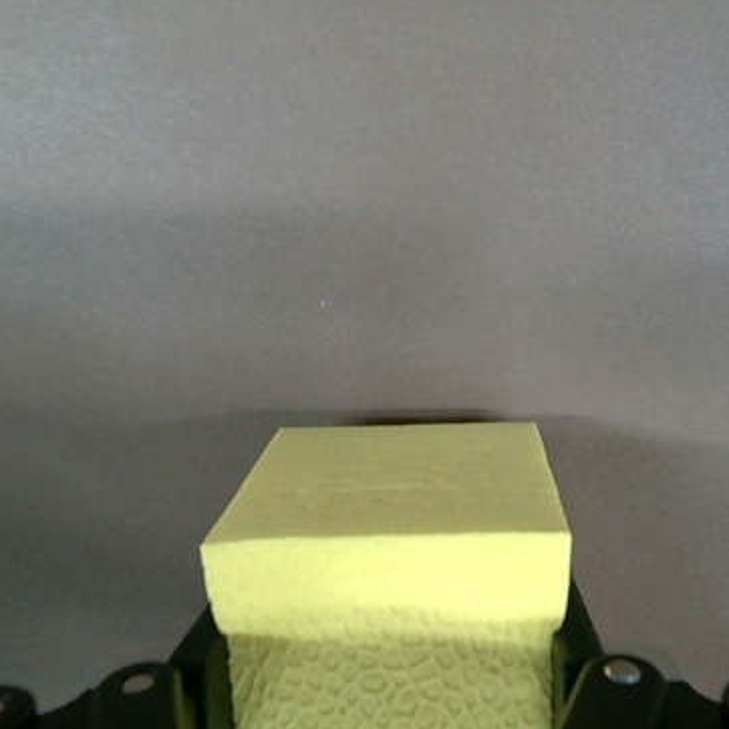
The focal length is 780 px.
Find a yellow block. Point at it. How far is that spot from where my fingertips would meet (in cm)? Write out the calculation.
Where the fingertips would meet: pixel (400, 599), depth ≈ 16.4 cm
Yellow block: pixel (387, 562), depth ≈ 12.4 cm
Ahead = object depth − fingertip depth = 12.4 − 16.4 = -4.0 cm
Right of the fingertips ≈ 0.1 cm
Down from the fingertips ≈ -2.0 cm
Total distance = √(ahead² + right² + down²) = √((-4.0)² + 0.1² + (-2.0)²) = 4.5 cm
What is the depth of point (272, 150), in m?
0.20
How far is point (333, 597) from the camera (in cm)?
12.5
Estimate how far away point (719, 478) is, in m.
0.20
